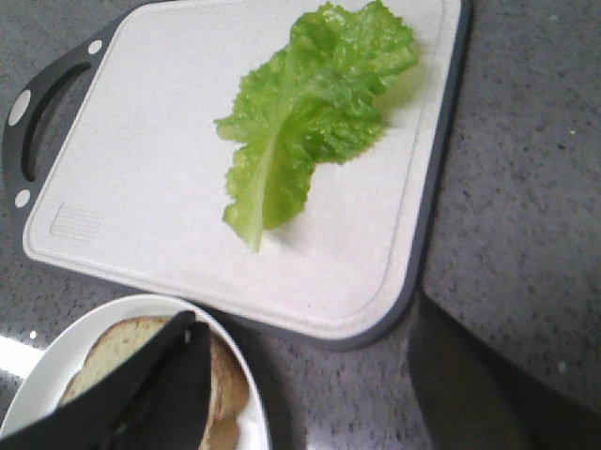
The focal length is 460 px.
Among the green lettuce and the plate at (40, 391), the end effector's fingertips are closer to the green lettuce.
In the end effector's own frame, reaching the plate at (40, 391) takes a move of 16.1 cm to the left, 13.1 cm down and 13.1 cm forward.
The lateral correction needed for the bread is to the left.
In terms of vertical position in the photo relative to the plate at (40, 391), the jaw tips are further up.
